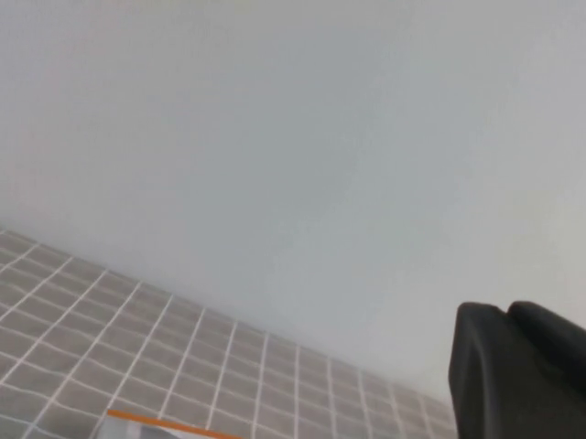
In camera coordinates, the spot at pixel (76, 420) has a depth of 50.5 cm.
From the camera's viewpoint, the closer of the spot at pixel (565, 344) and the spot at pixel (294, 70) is the spot at pixel (565, 344).
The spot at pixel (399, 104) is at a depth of 69.4 cm.
